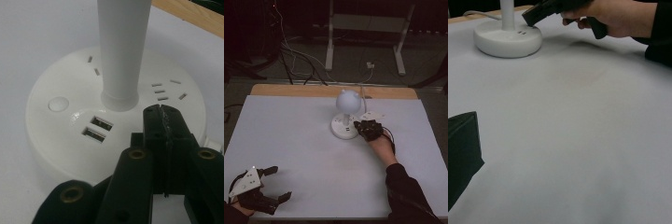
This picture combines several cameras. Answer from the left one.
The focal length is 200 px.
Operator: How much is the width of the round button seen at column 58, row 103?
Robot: Roughly 0.4 in.
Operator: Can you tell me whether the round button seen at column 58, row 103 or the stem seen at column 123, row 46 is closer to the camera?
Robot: The stem.
